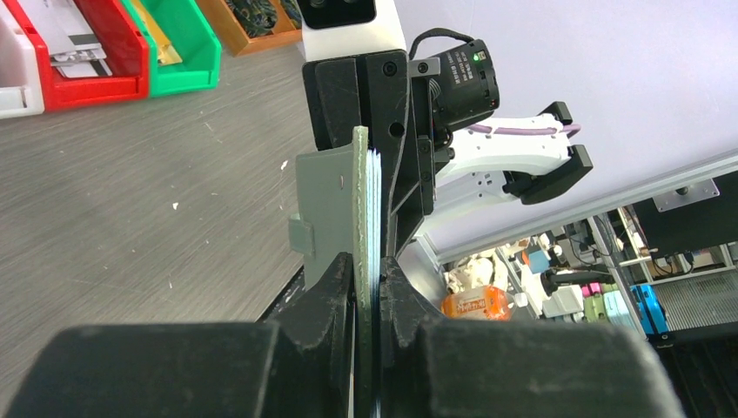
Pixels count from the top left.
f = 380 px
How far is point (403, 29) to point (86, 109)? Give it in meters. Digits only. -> 0.617
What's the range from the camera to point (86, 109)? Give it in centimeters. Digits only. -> 44.5
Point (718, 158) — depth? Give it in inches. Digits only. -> 28.6
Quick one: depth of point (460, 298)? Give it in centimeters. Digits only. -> 93.7
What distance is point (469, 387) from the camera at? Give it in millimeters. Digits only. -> 30
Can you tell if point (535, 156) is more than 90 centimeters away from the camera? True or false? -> False.
